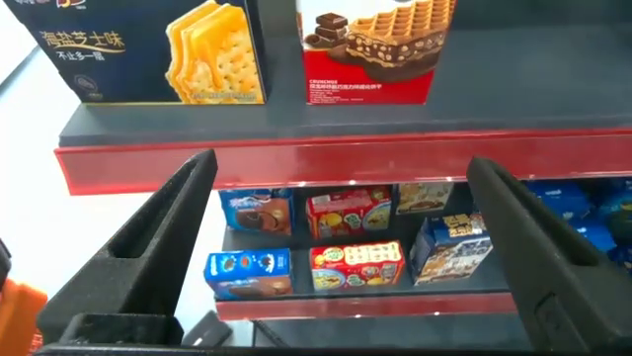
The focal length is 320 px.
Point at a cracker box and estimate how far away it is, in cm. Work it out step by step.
Location: (139, 50)
Opposite edges: (44, 51), (263, 51)
Size in pixels = 263 − 44 = 219 px
Actual size ≈ 16.6 cm
Distance from the camera = focal length × actual size ÷ size in pixels = 320 × 16.6 ÷ 219 = 24.3 cm
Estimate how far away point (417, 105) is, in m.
0.259
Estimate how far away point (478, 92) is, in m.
0.268
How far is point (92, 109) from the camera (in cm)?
27.4
